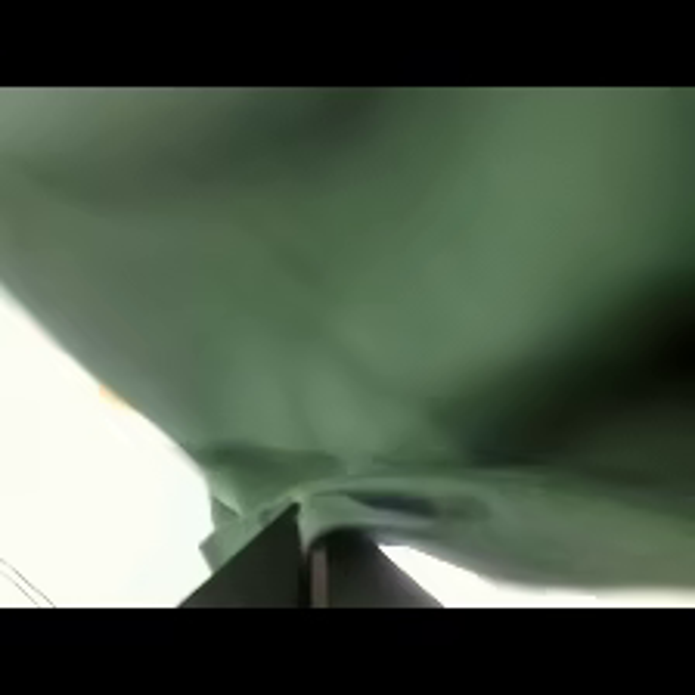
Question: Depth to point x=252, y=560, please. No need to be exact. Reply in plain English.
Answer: The camera is 15 centimetres from point x=252, y=560.

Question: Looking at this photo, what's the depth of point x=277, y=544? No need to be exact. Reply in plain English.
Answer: It's 16 centimetres away.

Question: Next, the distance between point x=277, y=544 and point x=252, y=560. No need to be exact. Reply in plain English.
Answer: Roughly 1 centimetre.

